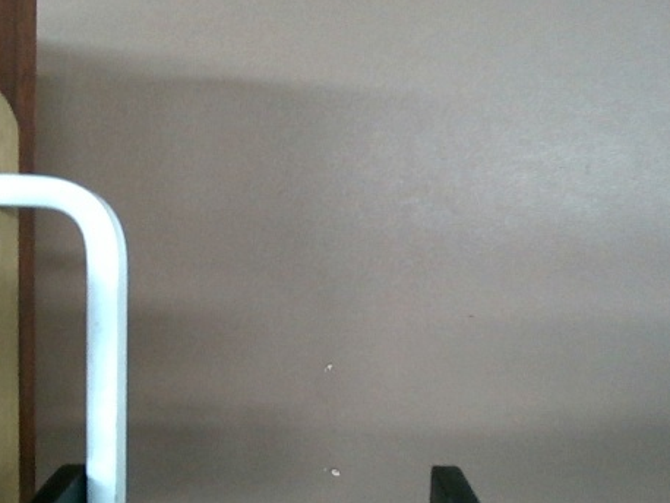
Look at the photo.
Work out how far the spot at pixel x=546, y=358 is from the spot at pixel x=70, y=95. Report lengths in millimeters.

approximately 272mm

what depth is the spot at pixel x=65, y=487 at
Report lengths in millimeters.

approximately 127mm

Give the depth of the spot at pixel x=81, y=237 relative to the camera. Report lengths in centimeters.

approximately 27cm

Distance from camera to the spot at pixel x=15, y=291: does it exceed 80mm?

yes

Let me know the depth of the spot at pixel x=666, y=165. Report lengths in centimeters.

approximately 30cm

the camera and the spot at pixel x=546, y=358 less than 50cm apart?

yes

